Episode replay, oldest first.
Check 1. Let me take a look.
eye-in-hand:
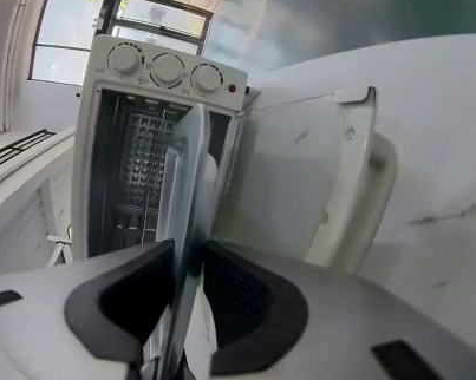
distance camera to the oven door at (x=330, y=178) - 17 cm
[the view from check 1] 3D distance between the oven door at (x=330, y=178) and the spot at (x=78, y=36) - 511 cm
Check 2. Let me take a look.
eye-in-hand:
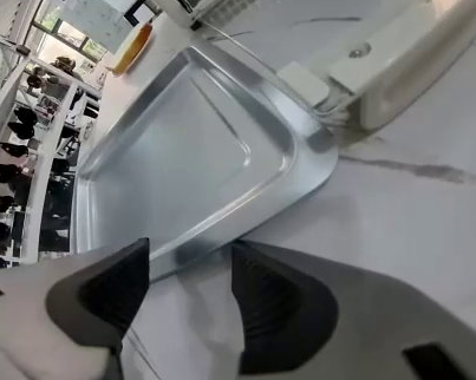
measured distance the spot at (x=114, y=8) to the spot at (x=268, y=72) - 422 cm
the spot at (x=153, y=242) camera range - 15 cm
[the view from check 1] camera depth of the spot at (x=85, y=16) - 180 cm
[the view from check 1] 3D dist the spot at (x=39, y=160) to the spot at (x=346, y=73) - 326 cm
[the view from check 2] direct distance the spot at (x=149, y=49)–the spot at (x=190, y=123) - 28 cm
